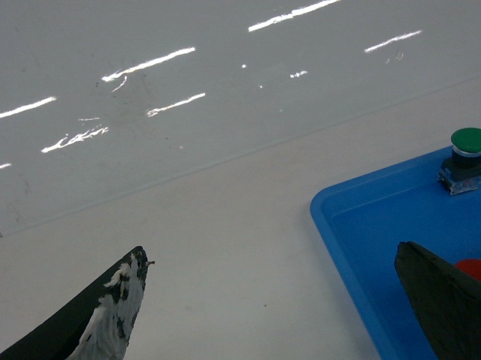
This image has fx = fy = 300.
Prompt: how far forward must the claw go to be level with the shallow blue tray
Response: 236 millimeters

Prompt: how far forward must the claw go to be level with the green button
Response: 227 millimeters

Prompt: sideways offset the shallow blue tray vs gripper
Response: 166 millimeters to the right

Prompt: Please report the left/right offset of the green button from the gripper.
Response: 225 millimeters to the right

